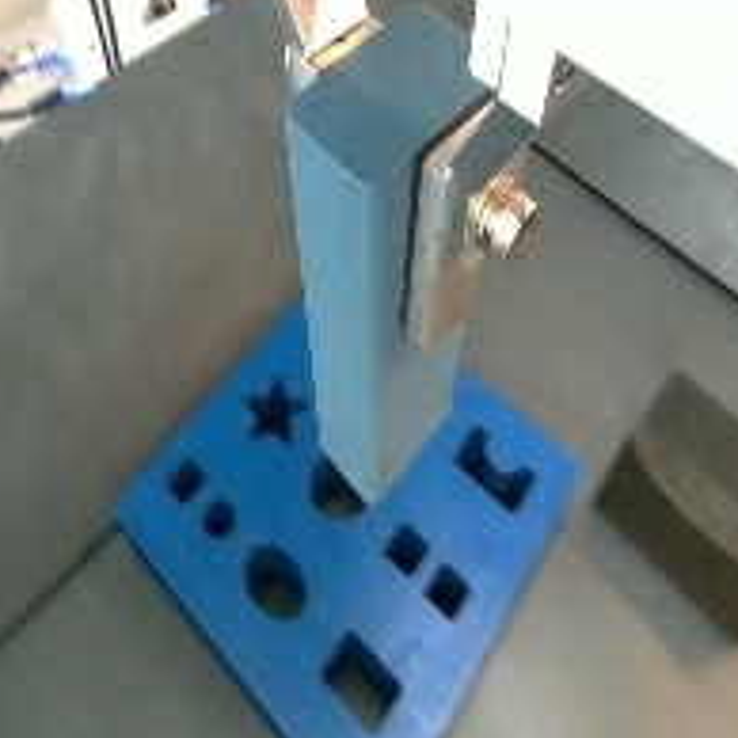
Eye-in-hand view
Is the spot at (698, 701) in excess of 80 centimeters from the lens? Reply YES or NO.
NO.
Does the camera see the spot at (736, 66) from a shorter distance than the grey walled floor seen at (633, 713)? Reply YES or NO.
YES.
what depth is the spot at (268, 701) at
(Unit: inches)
About 13.3 inches.
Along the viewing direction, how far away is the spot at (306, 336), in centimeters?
About 46.3 centimeters.
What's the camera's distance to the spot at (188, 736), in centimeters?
About 37.3 centimeters.
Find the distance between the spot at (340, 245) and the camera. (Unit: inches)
About 5.3 inches.
